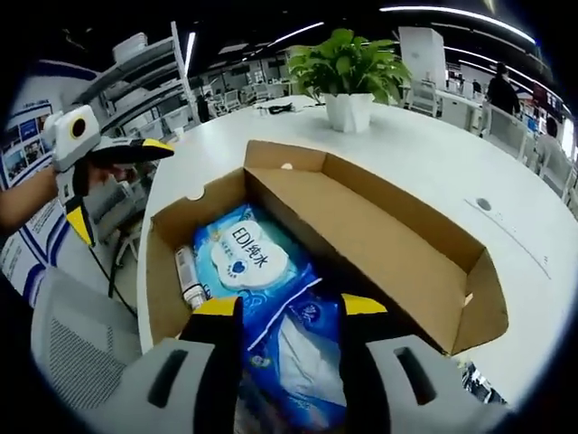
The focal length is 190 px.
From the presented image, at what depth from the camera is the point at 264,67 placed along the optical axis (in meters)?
5.047

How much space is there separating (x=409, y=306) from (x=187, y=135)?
55.87 inches

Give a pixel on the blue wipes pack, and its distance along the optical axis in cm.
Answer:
(271, 298), 15.7 cm

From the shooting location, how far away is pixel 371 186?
0.857 ft

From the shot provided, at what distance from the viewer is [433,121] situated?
23.42 inches

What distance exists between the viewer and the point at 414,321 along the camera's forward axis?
0.258 ft

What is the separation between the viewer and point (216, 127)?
1001mm

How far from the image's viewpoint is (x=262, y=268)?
18.1cm

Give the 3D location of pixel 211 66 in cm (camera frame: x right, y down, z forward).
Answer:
(-250.6, -474.9, 438.2)

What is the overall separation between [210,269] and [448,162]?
1.796 ft

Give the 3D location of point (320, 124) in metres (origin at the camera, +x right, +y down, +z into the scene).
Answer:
(0.112, -0.330, 0.641)

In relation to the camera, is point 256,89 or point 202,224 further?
point 256,89

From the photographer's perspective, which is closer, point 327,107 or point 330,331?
point 330,331

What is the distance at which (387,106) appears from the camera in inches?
32.03

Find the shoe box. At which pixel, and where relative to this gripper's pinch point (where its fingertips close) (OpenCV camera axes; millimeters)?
(360,244), offset (45, -31, 14)

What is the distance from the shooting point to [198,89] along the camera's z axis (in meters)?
4.627

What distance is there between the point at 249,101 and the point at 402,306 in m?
6.128

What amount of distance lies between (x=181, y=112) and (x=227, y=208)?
216.6 centimetres

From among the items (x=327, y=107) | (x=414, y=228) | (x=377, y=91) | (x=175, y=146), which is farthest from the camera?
(x=175, y=146)
